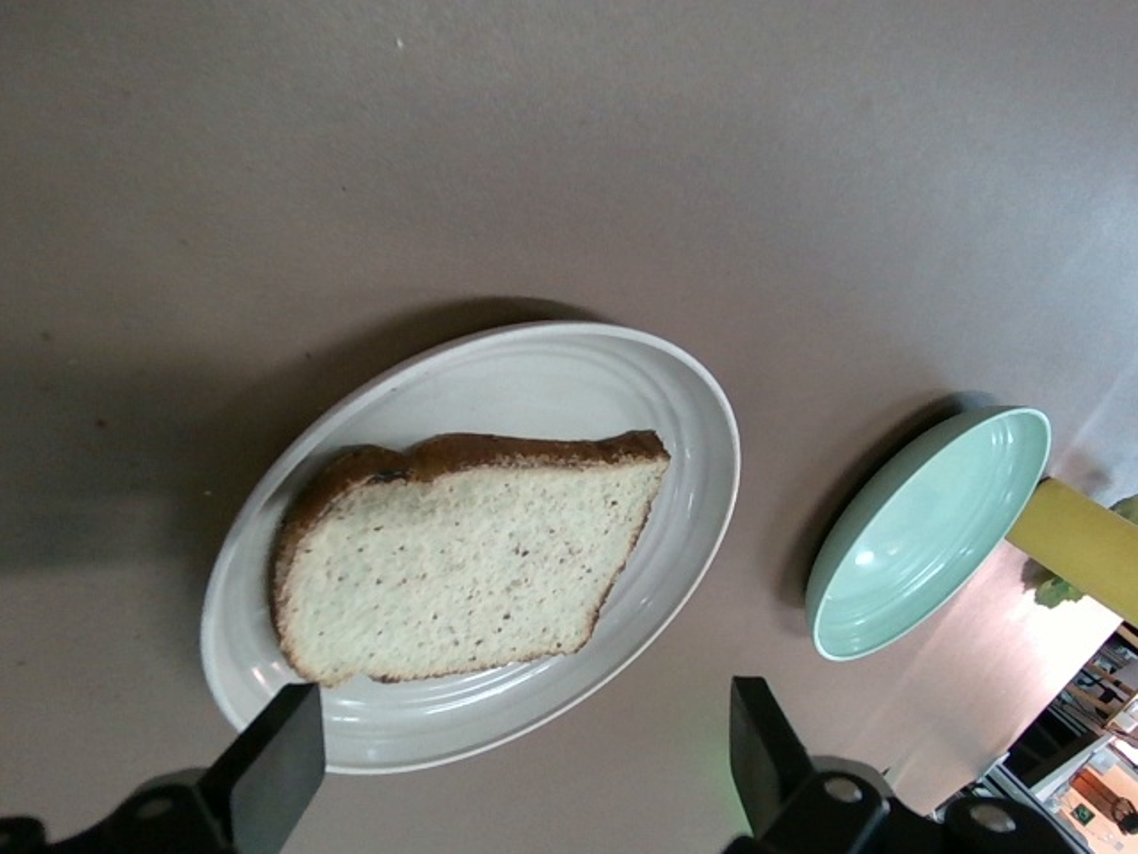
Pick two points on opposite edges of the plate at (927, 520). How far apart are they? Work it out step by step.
Physical span: about 18.9 cm
Opposite edges: (815, 645), (1026, 409)
Apparent span = sqrt((1026 - 815)^2 + (645 - 409)^2) = 317 px
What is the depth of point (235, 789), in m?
0.113
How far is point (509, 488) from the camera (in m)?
0.234
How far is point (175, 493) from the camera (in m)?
0.193
